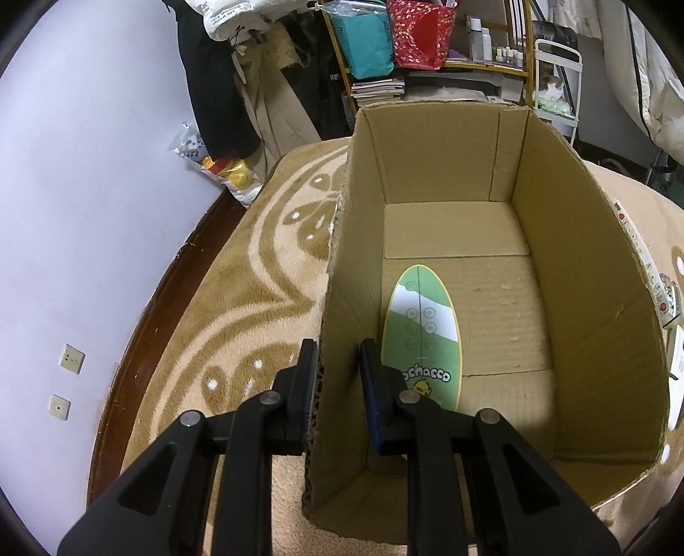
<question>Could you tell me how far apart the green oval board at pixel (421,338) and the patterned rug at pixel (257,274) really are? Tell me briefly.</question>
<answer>Around 7.4 inches, point to point.</answer>
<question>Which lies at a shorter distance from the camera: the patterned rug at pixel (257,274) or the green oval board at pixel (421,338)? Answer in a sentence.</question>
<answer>That would be the green oval board.</answer>
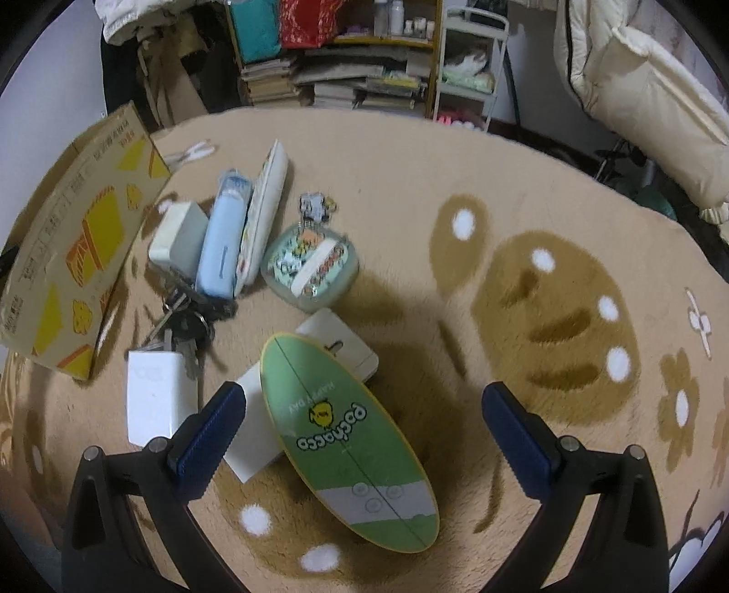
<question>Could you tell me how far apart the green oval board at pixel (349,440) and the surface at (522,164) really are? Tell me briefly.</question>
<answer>Around 12.6 inches, point to point.</answer>
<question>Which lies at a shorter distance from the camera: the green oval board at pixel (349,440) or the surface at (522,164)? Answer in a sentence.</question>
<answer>That would be the green oval board at pixel (349,440).</answer>
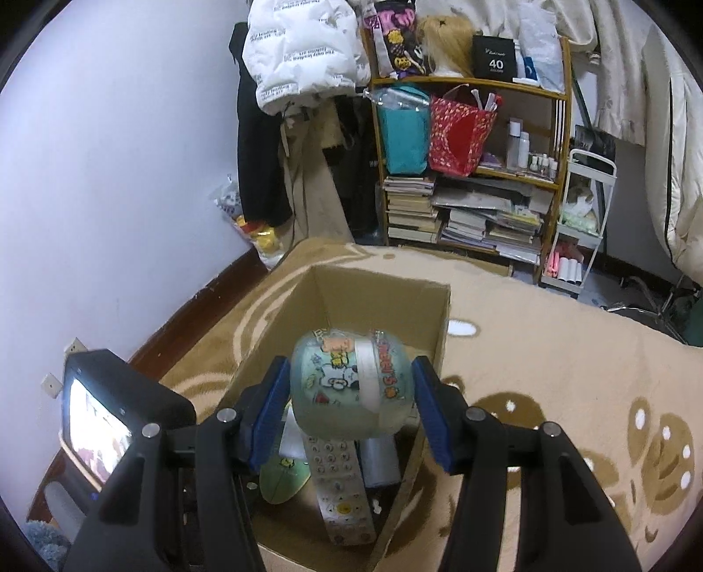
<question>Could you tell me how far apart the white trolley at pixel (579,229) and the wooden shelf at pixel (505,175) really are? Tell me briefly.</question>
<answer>Around 13.2 inches, point to point.</answer>
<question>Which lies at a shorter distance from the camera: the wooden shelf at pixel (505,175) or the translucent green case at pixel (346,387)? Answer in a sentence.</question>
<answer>That would be the translucent green case.</answer>
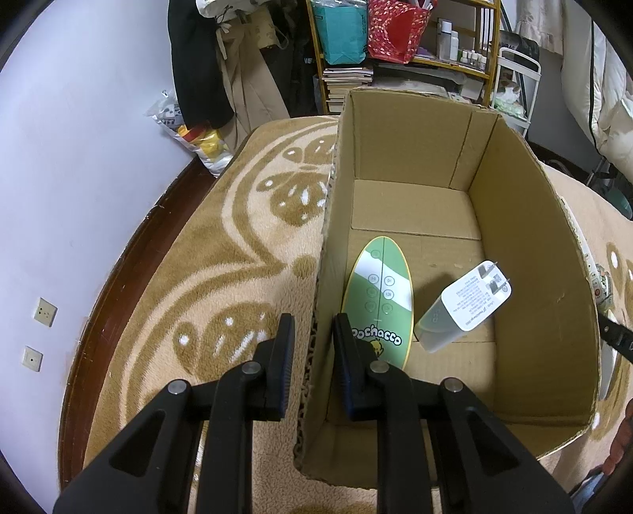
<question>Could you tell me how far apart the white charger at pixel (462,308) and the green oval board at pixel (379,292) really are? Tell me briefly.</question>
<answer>Around 2.9 inches, point to point.</answer>
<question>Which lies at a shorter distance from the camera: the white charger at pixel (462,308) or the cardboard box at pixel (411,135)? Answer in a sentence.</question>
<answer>That would be the white charger.</answer>
